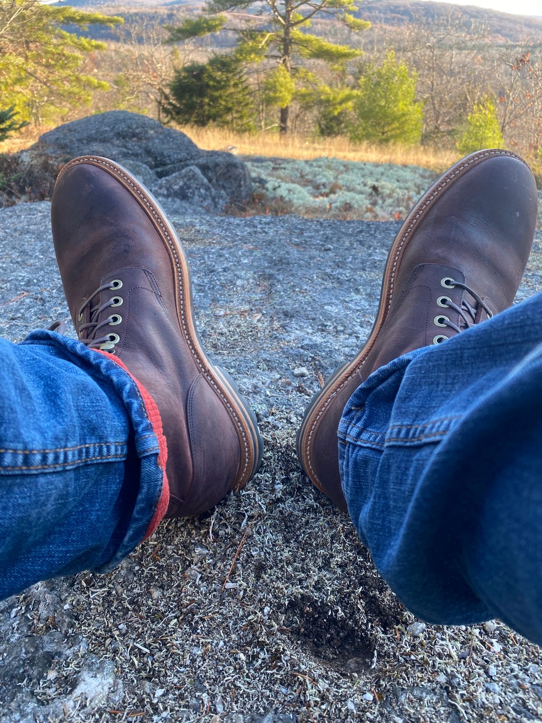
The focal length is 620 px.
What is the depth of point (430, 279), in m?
0.532
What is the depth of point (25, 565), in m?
0.321
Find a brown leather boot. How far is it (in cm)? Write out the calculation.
Position in the image: (150, 327)
Endpoints: (74, 159), (225, 491)
Apparent size = sqrt((225 - 74)**2 + (491 - 159)**2) = 365 px
Actual size ~ 30.5 cm
Depth = focal length * actual size / apparent size = 620 * 30.5 / 365 = 51.8 cm
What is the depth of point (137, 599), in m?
0.410
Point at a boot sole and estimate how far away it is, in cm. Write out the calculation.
Position in the image: (385, 302)
Endpoints: (298, 458), (478, 152)
Apparent size = sqrt((478 - 298)**2 + (458 - 152)**2) = 355 px
Actual size ~ 30.2 cm
Depth = focal length * actual size / apparent size = 620 * 30.2 / 355 = 52.7 cm
